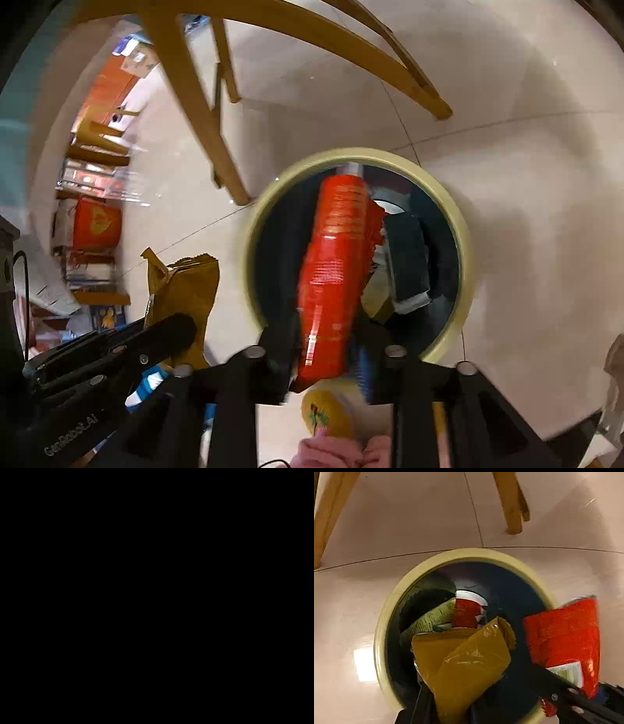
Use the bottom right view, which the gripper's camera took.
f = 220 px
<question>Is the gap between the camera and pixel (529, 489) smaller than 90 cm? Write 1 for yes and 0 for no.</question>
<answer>1</answer>
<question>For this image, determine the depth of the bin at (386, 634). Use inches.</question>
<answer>9.3</answer>
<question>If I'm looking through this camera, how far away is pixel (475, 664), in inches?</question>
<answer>4.0</answer>
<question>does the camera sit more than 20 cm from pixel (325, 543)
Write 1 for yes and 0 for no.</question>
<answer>1</answer>
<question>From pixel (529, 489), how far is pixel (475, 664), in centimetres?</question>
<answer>70.8</answer>
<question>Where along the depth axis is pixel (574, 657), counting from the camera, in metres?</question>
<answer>0.170</answer>
